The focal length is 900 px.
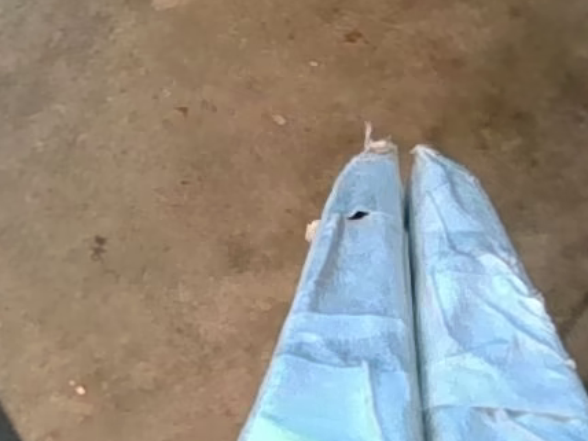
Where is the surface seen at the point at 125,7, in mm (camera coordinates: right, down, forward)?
(-114, -144, 608)

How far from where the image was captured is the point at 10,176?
612 mm

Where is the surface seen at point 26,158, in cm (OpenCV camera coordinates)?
(-18.1, -4.2, 61.2)

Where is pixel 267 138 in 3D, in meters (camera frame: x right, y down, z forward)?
(-0.017, -0.055, 0.601)

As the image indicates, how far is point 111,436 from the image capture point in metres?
0.607

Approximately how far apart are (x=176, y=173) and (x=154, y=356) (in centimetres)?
12.4

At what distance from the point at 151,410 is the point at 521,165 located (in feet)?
0.976

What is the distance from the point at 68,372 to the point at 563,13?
412 mm

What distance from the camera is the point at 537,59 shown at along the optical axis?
59.0 cm

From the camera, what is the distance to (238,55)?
60.3 centimetres

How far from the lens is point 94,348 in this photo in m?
0.608

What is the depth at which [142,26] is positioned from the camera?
0.607m

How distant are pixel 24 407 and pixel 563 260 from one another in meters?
0.378

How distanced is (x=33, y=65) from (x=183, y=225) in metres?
0.150

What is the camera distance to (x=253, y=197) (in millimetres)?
601

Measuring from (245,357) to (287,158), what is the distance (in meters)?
0.137

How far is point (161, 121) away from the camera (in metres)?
0.606

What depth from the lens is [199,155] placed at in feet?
1.980
